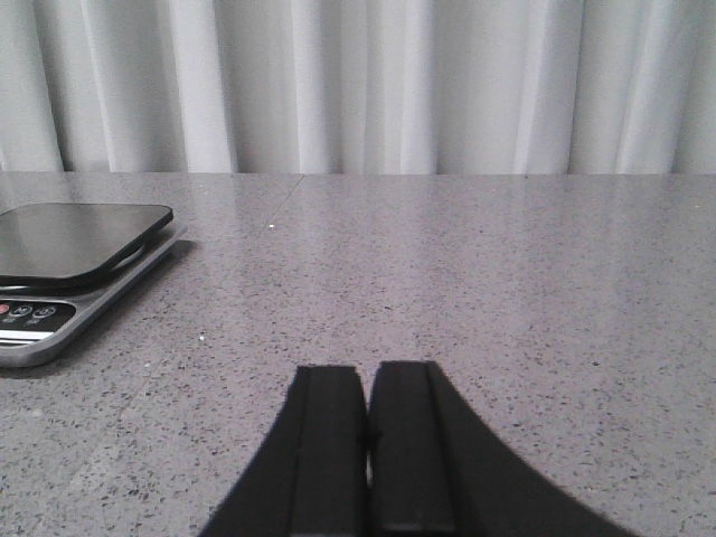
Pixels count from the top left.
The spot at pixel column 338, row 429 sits 8 cm from the camera.
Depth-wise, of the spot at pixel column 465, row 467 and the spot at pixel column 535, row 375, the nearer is the spot at pixel column 465, row 467.
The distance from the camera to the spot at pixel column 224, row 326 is 35 cm.
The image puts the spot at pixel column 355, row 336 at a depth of 33 cm.
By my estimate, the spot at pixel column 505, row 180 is 66 cm from the camera.
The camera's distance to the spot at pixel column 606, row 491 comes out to 22 cm.
